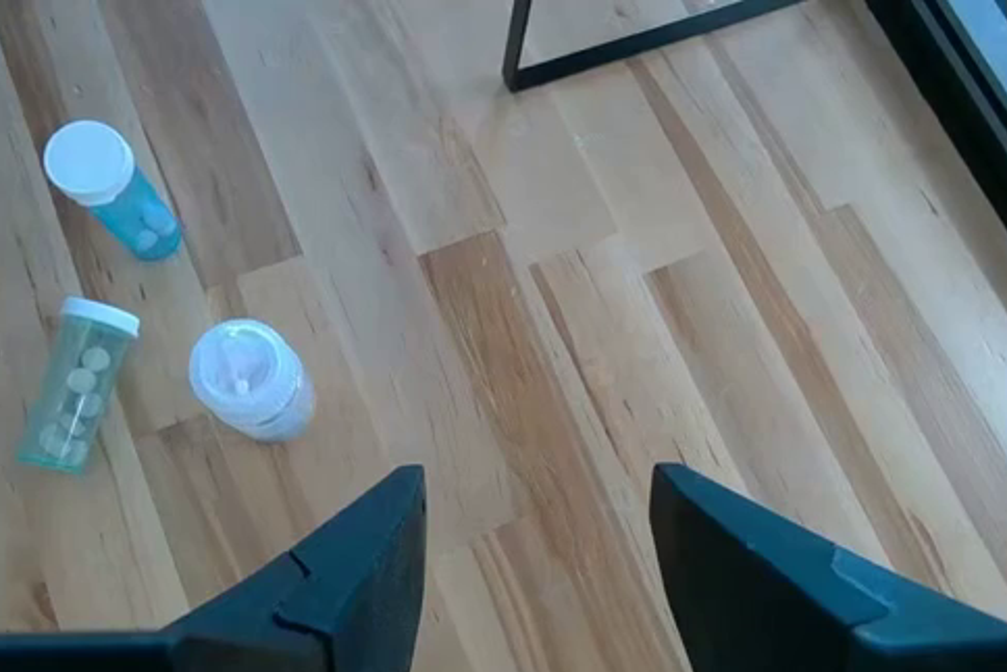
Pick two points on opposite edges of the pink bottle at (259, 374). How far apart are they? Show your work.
True size ≈ 3.2 cm
Endpoints: (219, 419), (287, 344)
Size in pixels = √((287 − 219)² + (419 − 344)²) = 101 px
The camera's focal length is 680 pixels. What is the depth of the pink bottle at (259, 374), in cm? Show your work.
Depth = focal length × true size ÷ size in pixels = 680 × 3.2 ÷ 101 = 21.5 cm
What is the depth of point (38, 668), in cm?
3.4
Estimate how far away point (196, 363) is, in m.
0.212
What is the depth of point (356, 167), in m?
0.299
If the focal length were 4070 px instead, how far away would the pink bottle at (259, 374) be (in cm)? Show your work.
Depth = focal length × true size ÷ size in pixels = 4070 × 3.2 ÷ 101 = 129.0 cm
